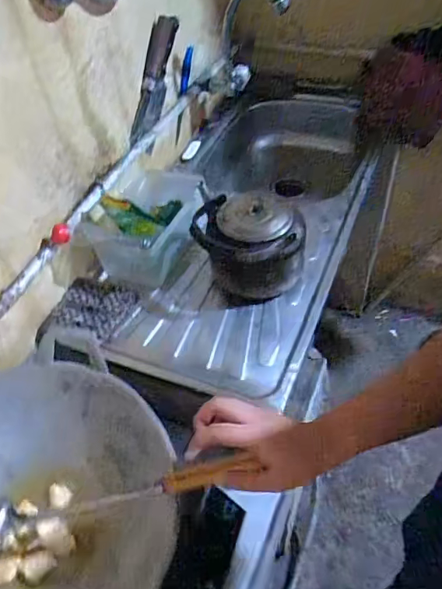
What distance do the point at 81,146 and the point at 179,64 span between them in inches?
17.98

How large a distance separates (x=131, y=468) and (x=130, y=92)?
2.590 feet

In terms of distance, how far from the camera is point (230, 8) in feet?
3.85

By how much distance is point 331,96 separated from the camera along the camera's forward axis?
1522mm

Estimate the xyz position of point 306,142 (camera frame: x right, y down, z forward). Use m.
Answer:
(0.277, -0.493, 1.567)

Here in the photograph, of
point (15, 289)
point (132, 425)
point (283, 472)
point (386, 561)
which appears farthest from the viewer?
point (386, 561)

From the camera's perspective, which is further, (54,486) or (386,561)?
(386,561)

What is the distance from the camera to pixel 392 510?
4.107 ft

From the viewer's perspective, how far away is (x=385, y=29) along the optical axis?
128.0 centimetres

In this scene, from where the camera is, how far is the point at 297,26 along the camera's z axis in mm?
1213

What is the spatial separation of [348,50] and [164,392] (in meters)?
1.14

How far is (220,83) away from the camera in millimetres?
1366

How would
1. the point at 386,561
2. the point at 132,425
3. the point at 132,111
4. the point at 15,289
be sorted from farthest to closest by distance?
1. the point at 386,561
2. the point at 132,111
3. the point at 15,289
4. the point at 132,425

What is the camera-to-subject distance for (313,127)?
5.106 feet

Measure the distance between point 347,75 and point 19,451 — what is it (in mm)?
1359

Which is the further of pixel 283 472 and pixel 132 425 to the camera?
pixel 132 425

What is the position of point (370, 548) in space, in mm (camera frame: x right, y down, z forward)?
(380, 646, 1231)

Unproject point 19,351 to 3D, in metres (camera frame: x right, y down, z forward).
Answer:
(-0.340, 0.096, 0.817)

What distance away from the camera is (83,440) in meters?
0.69

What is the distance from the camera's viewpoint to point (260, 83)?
1391 millimetres

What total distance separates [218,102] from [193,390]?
92.4cm

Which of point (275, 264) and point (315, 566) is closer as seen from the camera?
point (275, 264)

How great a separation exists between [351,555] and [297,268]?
820 mm
